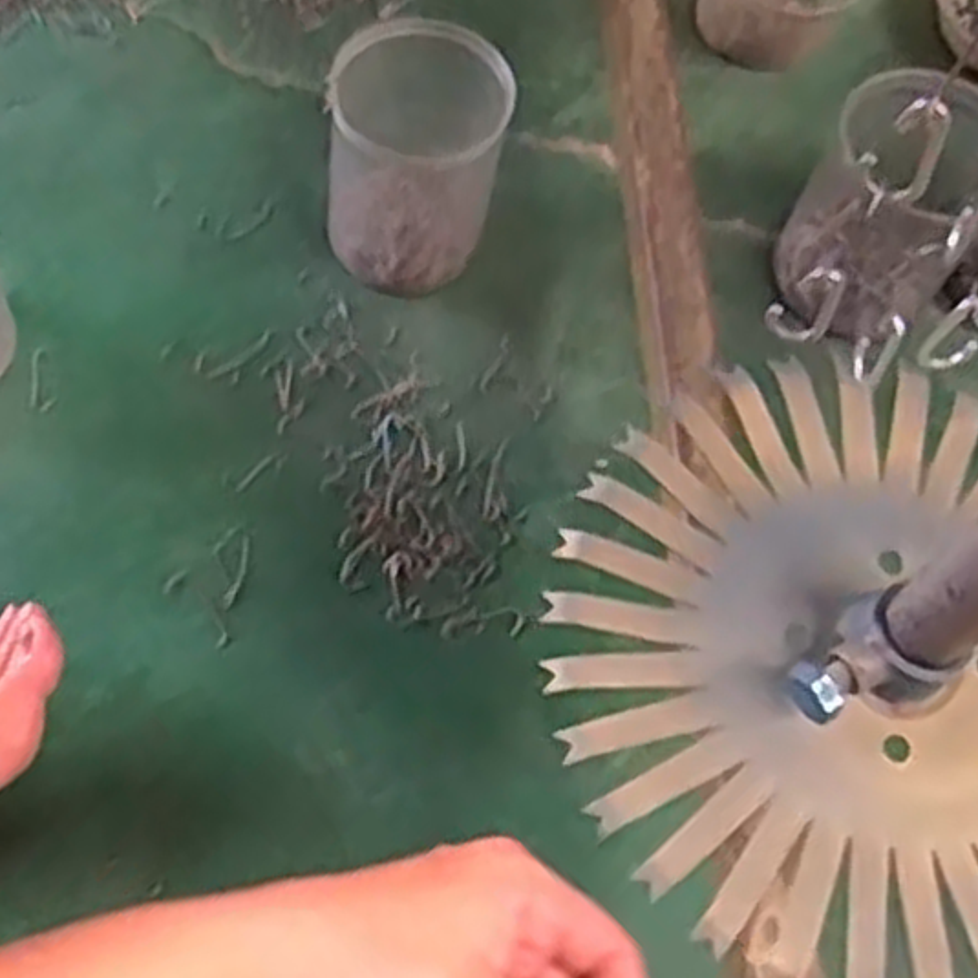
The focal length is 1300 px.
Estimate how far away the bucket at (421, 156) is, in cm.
77.1
